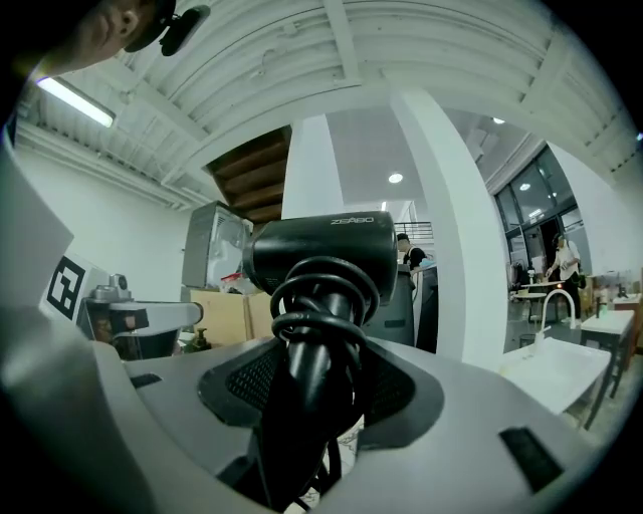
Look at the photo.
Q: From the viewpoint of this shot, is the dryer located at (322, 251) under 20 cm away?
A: Yes
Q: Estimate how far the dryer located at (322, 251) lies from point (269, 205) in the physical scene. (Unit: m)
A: Approx. 2.262 m
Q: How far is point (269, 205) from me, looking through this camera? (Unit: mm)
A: Approx. 2083 mm
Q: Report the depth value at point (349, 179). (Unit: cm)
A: Approx. 515.7 cm
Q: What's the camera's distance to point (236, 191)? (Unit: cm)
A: Approx. 188.5 cm
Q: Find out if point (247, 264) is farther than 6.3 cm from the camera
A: Yes
